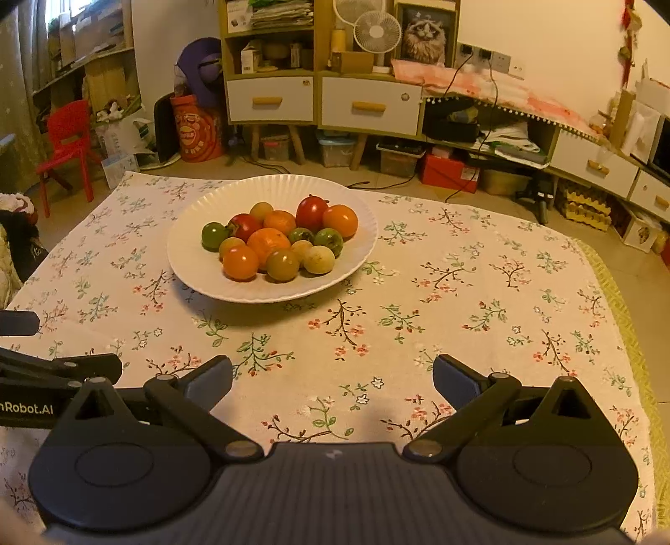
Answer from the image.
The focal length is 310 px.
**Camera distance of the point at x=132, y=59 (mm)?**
about 1169 mm

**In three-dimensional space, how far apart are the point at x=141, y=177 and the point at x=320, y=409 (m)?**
about 0.512 m

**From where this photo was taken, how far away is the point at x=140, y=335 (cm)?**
about 25.2 cm

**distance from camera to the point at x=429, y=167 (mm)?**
about 1110 mm

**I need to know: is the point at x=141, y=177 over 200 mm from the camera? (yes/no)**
yes

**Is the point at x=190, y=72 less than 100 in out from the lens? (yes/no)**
yes

